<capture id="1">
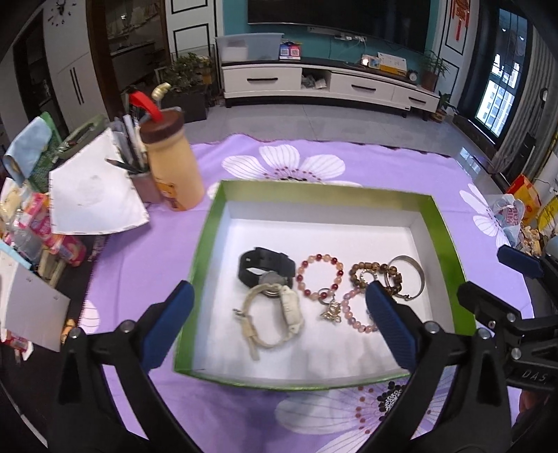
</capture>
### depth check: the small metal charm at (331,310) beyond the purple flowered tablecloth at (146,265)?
No.

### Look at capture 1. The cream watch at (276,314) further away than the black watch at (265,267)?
Yes.

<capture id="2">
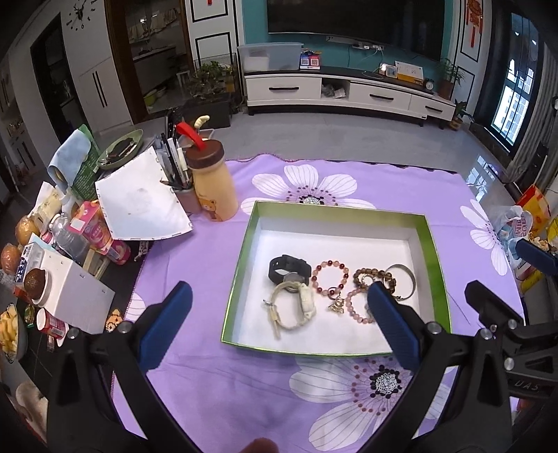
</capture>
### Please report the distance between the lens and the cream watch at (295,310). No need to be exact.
About 11 inches.

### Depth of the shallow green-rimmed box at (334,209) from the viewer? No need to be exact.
About 12 inches.

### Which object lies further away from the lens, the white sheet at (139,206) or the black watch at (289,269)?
The white sheet.

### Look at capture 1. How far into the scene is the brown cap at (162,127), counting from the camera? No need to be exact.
About 8 inches.

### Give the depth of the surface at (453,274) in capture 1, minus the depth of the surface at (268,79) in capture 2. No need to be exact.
-47 inches.

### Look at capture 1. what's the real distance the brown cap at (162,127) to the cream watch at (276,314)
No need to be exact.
About 10 inches.

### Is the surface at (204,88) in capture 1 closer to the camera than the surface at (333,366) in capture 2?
No.

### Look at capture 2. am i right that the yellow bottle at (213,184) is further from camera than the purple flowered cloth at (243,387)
Yes.

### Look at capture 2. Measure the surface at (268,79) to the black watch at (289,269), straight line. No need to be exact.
About 65 inches.

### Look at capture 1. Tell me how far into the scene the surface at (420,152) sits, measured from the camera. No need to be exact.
About 17 inches.

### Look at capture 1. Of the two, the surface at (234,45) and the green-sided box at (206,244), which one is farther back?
The surface at (234,45).

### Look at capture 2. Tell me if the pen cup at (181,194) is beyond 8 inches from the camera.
Yes.

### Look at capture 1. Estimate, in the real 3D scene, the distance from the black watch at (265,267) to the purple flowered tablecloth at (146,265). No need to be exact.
About 7 inches.

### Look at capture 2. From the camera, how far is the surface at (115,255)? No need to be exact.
About 12 inches.

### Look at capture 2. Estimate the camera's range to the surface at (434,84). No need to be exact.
About 56 inches.

